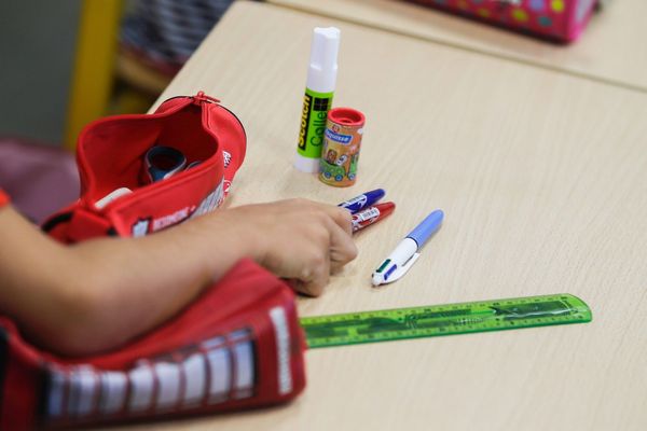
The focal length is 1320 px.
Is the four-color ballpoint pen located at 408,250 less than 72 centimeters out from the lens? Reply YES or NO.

NO

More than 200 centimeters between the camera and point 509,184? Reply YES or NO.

NO

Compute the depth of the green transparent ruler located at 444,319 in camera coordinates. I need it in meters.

0.910 meters or so.

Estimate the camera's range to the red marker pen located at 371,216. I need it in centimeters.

Approximately 99.0 centimeters.

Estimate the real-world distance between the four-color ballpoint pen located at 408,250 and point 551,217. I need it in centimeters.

My estimate is 14.4 centimeters.

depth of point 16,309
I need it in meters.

Its depth is about 0.791 meters.

